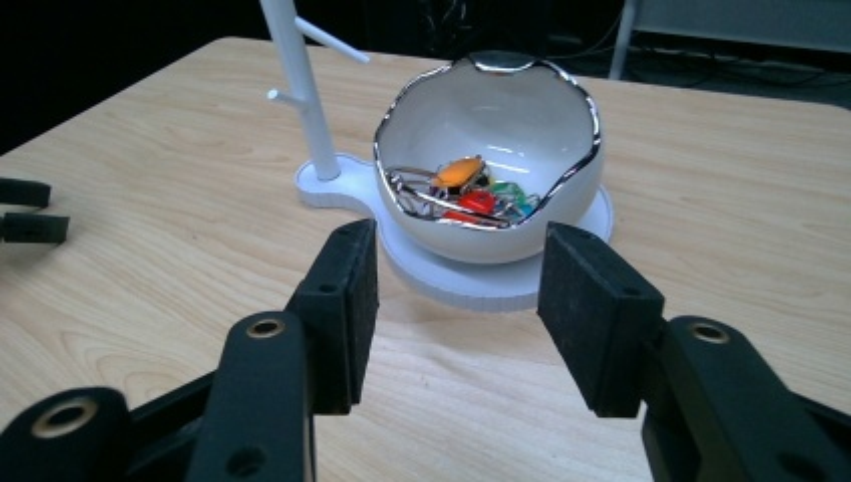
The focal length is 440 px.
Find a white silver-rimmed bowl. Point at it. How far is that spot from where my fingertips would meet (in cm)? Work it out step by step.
Where the fingertips would meet: pixel (459, 266), depth ≈ 11.2 cm
White silver-rimmed bowl: pixel (498, 107), depth ≈ 30.1 cm
Ahead = object depth - fingertip depth = 30.1 - 11.2 = 18.9 cm
Right of the fingertips ≈ 4.2 cm
Down from the fingertips ≈ -9.8 cm
Total distance = √(ahead² + right² + down²) = √(18.9² + 4.2² + (-9.8)²) = 21.7 cm
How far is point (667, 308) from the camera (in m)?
0.262
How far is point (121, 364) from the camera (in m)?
0.280
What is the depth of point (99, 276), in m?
0.341
